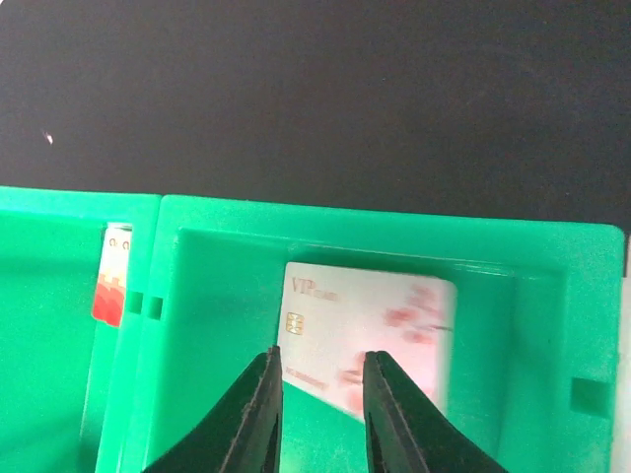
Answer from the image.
Prompt: Relative to the red-marked card at pixel (112, 276), is steering to the left a move toward or away from it?
Response: toward

Prompt: Scanning this image right to left, as in Arabic, would you reach the red-marked card at pixel (112, 276) before or after the centre?
Response: after

